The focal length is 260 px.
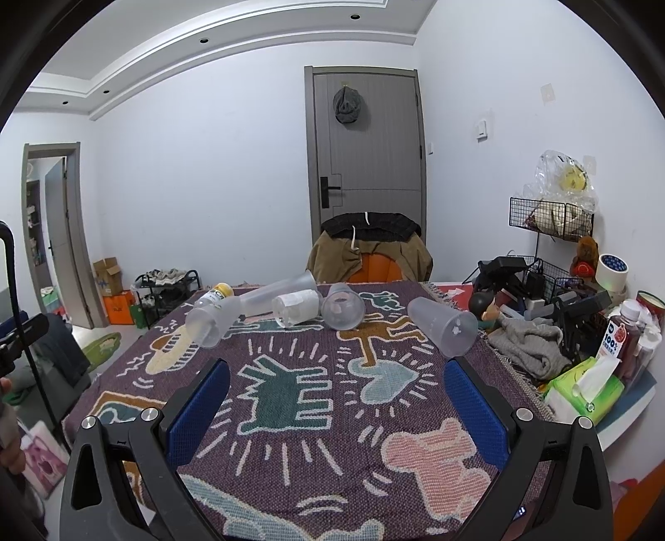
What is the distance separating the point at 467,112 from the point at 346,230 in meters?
0.933

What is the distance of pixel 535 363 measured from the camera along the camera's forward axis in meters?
0.325

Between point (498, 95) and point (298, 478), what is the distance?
1338 mm

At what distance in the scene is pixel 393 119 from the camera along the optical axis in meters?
1.602

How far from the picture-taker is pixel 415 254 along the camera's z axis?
45.34 inches

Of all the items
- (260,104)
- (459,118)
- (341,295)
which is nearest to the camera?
(341,295)

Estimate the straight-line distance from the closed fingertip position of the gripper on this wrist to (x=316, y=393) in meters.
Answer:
0.257

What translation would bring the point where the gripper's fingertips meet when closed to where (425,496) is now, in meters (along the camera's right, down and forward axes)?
(0.091, 0.178, 0.056)

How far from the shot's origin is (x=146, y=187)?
1.705 m

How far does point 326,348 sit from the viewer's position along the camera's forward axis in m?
0.468

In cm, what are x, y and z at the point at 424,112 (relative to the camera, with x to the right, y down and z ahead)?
(66.9, -132.1, 154.4)

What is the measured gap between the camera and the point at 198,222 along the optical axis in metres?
1.853

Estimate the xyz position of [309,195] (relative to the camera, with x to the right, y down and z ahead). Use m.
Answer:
(-0.203, -0.675, 1.814)

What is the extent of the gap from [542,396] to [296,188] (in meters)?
1.874

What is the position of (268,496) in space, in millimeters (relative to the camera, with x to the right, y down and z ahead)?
(-71, 220, 195)

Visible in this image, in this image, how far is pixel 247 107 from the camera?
60.81 inches

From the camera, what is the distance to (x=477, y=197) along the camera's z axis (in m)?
1.091

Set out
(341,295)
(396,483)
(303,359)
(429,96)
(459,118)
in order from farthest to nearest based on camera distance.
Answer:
(429,96) → (459,118) → (341,295) → (303,359) → (396,483)

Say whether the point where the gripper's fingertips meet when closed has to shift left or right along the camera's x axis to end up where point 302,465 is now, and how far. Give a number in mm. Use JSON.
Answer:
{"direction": "left", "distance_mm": 39}

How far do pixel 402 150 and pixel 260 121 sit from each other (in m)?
1.099

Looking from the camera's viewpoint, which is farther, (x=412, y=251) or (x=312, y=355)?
(x=412, y=251)

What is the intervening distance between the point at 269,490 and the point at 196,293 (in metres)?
0.723

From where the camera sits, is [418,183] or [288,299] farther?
[418,183]

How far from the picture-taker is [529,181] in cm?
68.0

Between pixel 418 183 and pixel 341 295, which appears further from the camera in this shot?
pixel 418 183

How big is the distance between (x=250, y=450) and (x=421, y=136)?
2.080m

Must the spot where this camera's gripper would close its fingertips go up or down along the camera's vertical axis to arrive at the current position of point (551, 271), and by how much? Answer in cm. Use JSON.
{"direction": "up", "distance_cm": 8.6}
